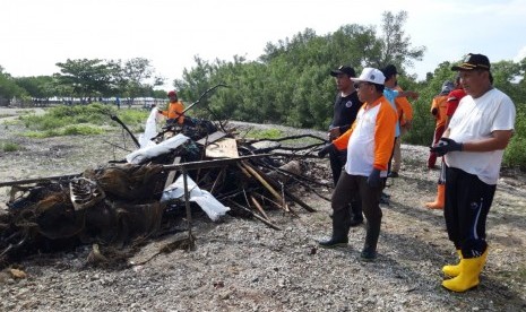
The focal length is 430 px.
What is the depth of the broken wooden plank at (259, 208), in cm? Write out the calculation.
Endpoints: (250, 195), (268, 219)
True size ≈ 40.8 cm
Apparent size = √((268 - 250)² + (219 - 195)²) = 30 px
Depth = focal length · true size / apparent size = 430 · 40.8 / 30 = 584.8 cm
